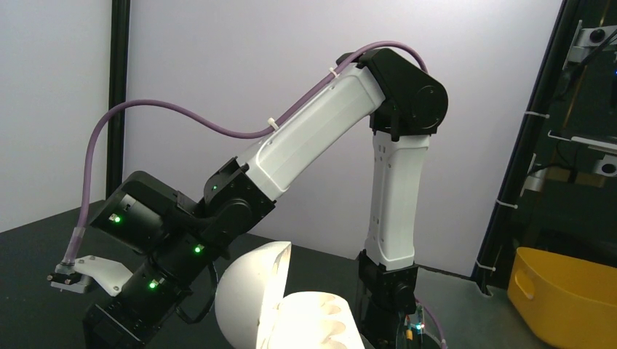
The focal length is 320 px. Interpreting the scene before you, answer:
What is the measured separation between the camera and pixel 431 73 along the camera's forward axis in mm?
719

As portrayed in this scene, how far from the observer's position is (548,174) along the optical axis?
701mm

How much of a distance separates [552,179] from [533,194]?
5.1cm

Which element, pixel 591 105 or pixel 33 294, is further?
pixel 591 105

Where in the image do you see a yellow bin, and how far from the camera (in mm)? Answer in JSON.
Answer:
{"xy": [560, 290], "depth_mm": 548}

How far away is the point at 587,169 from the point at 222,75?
88.4cm

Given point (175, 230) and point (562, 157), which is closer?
point (175, 230)

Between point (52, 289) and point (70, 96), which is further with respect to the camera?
point (70, 96)

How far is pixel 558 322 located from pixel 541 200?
272mm

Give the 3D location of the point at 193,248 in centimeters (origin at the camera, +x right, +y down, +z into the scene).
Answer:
(-12.4, 7.5, 33.3)

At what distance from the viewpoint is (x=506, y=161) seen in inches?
28.56

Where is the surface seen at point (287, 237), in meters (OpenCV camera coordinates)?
(-0.065, 0.162, 0.848)

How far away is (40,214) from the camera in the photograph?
2.358 ft

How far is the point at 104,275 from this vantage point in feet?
1.11

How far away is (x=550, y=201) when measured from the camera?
71.2cm

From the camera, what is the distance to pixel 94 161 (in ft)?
2.73

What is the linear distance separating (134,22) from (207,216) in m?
0.74

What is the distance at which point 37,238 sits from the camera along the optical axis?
62.4 centimetres
